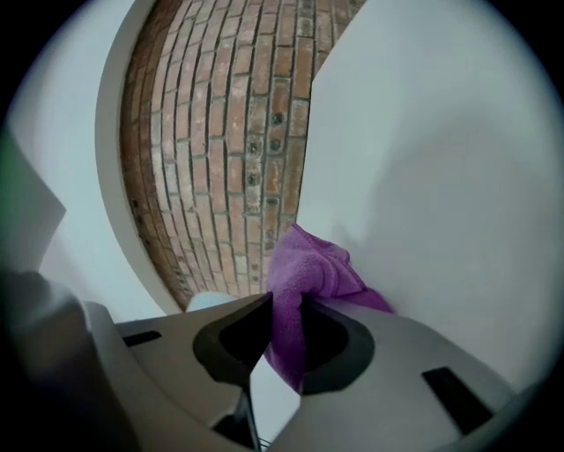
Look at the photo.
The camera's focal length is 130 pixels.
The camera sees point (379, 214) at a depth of 11.5 centimetres.
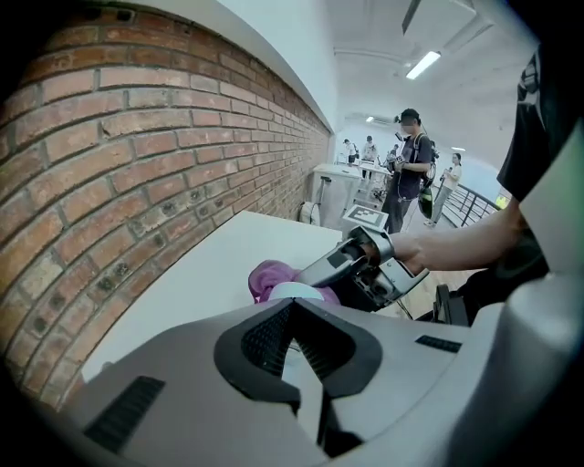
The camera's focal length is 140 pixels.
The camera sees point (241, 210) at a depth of 62.3 centimetres.
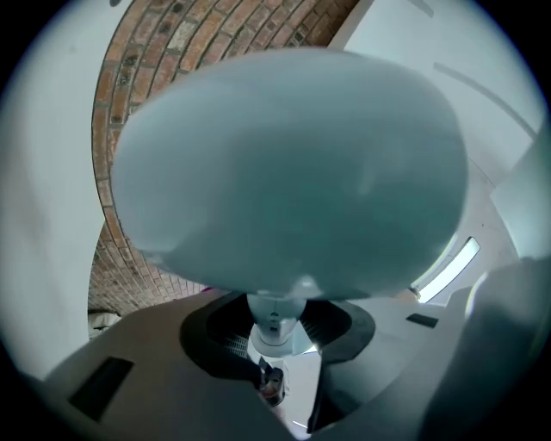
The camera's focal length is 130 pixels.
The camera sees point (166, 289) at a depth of 82.3 centimetres.
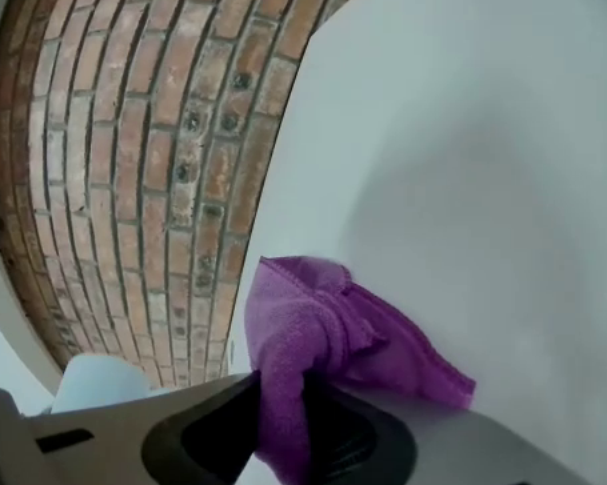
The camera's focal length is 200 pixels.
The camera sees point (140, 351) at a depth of 46.6 centimetres.
